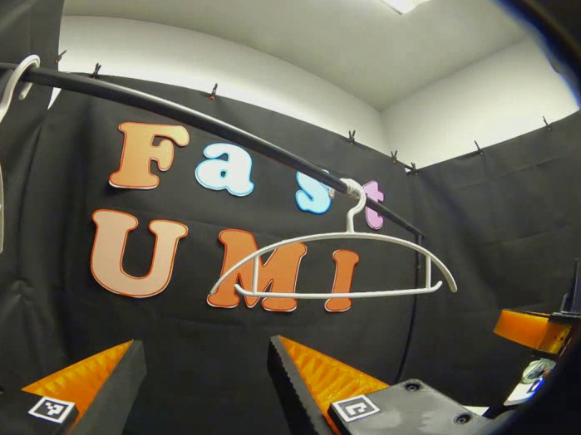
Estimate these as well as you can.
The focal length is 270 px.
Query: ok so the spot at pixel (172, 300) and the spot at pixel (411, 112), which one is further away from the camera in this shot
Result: The spot at pixel (411, 112).
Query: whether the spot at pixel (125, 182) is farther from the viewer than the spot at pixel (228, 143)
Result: No.
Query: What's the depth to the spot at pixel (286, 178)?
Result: 104.0cm.
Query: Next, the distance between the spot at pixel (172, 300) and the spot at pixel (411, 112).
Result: 265.2cm.
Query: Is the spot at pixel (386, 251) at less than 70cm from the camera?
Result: No.
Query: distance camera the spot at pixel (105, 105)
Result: 78.7cm.
